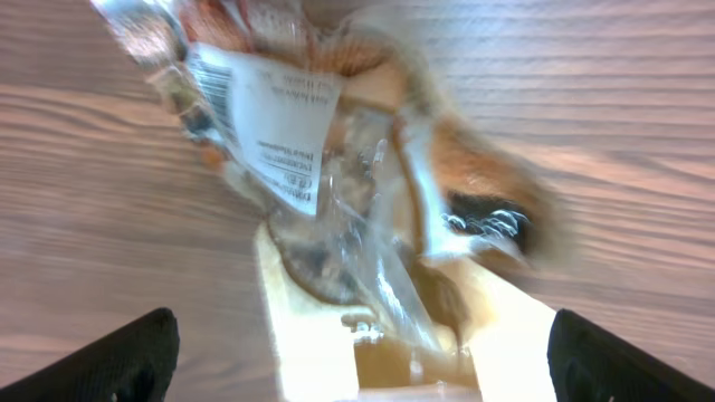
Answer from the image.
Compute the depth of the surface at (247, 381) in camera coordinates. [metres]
~0.242 m
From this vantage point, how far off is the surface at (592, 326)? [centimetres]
~8.1 cm
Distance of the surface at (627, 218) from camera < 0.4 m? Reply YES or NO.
YES
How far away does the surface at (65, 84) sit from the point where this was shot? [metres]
~0.174 m
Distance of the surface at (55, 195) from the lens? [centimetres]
~19.7 cm
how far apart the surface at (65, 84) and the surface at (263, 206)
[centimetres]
~11.0 cm
